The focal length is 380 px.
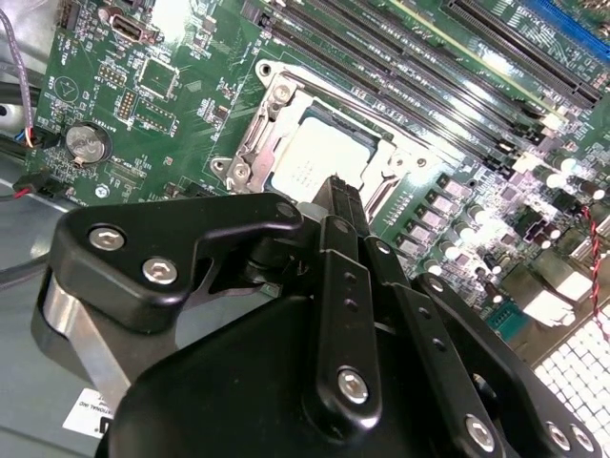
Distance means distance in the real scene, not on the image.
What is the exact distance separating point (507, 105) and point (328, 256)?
145 mm

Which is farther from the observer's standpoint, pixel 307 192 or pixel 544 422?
pixel 307 192

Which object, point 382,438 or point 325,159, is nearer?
point 382,438

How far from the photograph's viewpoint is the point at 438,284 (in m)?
0.123

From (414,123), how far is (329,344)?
0.151 metres

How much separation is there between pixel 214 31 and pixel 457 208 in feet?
0.515

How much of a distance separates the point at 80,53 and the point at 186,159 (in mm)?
70

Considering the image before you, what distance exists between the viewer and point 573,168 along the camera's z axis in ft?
0.639

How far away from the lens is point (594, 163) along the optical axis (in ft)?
0.660

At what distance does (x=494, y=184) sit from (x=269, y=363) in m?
0.183

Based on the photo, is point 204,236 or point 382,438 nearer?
point 382,438

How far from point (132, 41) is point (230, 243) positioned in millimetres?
140

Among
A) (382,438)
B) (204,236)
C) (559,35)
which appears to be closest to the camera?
(382,438)

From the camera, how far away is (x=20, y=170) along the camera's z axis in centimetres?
21.5

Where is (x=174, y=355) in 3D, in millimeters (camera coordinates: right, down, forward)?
(-22, 22, 65)

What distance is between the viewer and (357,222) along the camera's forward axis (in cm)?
13.8

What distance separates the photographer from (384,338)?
9.1 centimetres

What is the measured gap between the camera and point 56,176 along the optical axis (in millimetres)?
211

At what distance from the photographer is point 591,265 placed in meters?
0.207

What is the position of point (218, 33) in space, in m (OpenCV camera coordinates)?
(-0.041, -0.092, 0.178)

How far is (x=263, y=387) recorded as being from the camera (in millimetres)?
65

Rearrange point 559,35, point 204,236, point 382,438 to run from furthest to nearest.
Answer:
point 559,35 → point 204,236 → point 382,438

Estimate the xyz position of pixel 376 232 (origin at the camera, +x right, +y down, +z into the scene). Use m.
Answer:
(0.042, 0.003, 0.221)
